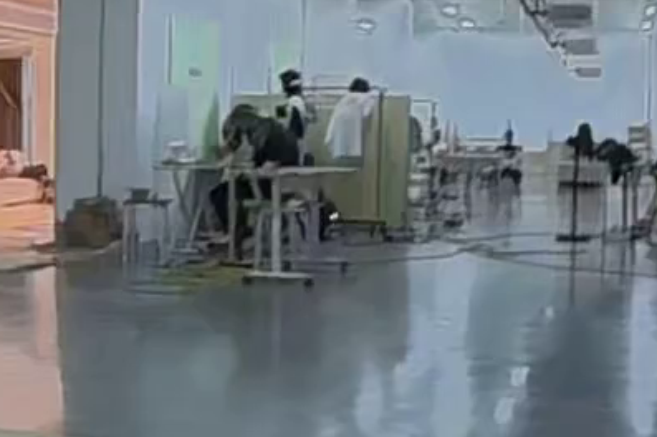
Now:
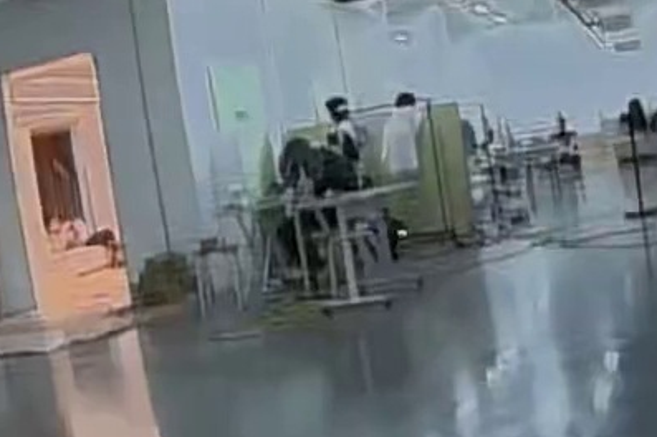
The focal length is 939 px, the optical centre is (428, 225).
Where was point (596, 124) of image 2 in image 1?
[543, 144]
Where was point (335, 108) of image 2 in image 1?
[288, 81]
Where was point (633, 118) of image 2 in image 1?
[580, 143]
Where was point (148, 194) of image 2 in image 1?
[88, 135]
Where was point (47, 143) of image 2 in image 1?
out of view
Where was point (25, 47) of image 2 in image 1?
out of view
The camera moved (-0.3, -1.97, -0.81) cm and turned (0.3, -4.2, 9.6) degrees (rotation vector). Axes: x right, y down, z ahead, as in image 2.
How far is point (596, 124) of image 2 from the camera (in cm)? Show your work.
Same point in image 1: (543, 144)
Lens distortion: small
Without the rotation = (543, 144) rotated by (-0.3, 4.2, -9.6) degrees = (598, 124)
Disparity in x = 598 − 596 = 2 px, too small to triangulate
Estimated depth ≈ 779.2 cm
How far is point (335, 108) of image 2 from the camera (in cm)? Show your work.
Same point in image 1: (288, 81)
Lens distortion: small
Without the rotation = (288, 81) rotated by (-0.3, 4.2, -9.6) degrees = (336, 107)
Disparity in x = 336 − 335 = 1 px, too small to triangulate
Estimated depth ≈ 797.2 cm
